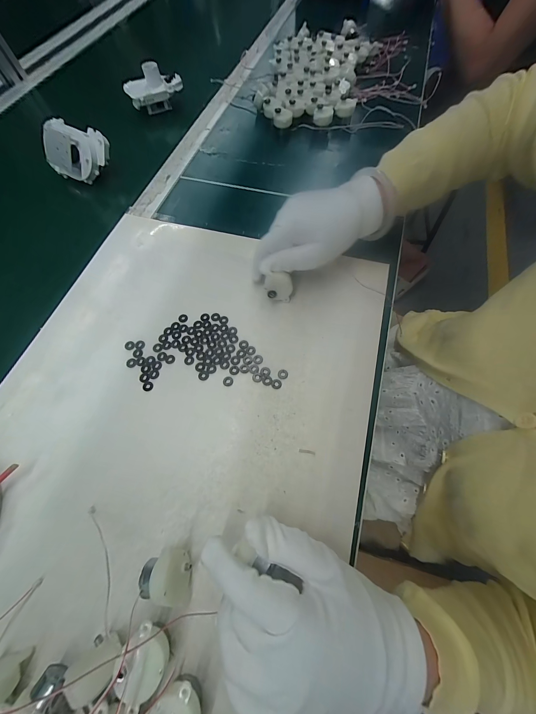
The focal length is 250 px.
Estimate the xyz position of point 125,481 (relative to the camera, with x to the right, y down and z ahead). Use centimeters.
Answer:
(-13.2, 11.6, 22.9)

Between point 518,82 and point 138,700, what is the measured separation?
0.60 metres

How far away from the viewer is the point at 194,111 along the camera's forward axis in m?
0.48

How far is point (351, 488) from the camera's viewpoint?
0.22 metres

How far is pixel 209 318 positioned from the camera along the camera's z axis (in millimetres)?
293

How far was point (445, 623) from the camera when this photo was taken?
18.6 cm

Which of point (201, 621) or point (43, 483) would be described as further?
point (43, 483)

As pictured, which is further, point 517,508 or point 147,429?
point 147,429

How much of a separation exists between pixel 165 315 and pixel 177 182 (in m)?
0.24

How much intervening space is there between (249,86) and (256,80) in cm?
2.0

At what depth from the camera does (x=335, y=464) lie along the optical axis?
22.6 centimetres

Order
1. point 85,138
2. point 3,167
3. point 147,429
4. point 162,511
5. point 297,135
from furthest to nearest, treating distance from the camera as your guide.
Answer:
point 3,167
point 297,135
point 85,138
point 147,429
point 162,511

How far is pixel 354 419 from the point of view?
239 millimetres

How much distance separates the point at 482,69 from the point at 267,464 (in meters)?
0.97

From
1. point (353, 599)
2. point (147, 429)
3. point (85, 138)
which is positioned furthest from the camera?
point (85, 138)

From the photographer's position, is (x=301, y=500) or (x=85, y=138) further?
(x=85, y=138)

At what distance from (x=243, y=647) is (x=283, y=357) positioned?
218 mm

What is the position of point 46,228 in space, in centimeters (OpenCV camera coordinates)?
(-66.3, -38.6, 74.3)

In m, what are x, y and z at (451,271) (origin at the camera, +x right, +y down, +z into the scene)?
(0.802, -0.375, 1.083)

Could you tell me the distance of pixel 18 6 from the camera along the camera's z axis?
759 mm

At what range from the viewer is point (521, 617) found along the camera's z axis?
0.23m

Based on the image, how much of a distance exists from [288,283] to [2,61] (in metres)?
0.79

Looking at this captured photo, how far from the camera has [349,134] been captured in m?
0.42
